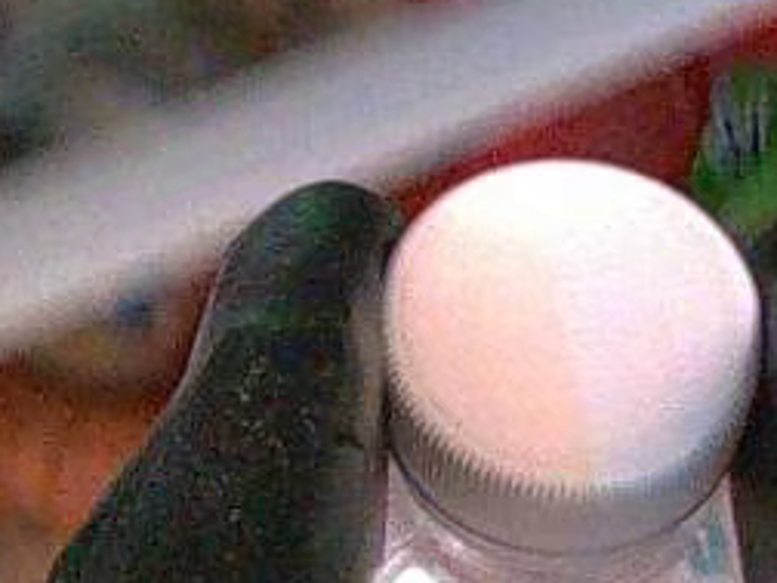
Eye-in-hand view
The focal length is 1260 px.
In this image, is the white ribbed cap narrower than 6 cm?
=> Yes.
